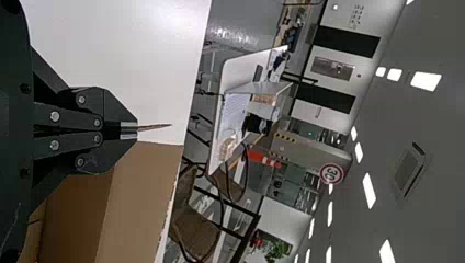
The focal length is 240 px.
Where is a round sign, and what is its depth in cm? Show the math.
Location: (331, 174)
Edge pixels: (320, 173), (343, 173)
Size in the image = 343 - 320 = 23 px
Real size ≈ 43.1 cm
Depth = focal length * real size / size in the image = 240 * 43.1 / 23 = 449.7 cm
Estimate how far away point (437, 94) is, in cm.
371.0
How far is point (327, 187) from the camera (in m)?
10.872
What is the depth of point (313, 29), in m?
9.544
